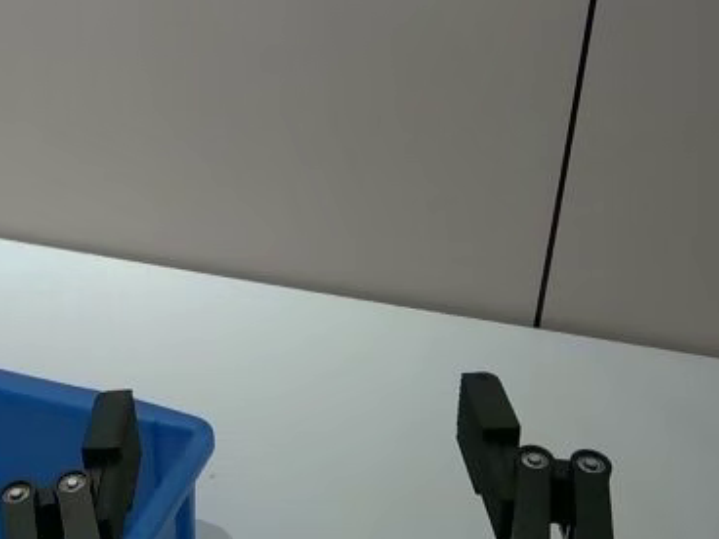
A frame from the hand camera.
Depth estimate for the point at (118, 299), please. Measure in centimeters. The point at (118, 299) sits about 56.8 cm away.
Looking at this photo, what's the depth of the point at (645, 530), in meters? Around 0.418 m.
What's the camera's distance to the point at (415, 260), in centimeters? Maybe 58.1 cm.
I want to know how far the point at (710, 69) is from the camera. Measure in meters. 0.483 m or so.
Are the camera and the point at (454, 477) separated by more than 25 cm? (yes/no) Yes.
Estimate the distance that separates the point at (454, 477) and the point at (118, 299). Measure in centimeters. Close to 28.1 cm.
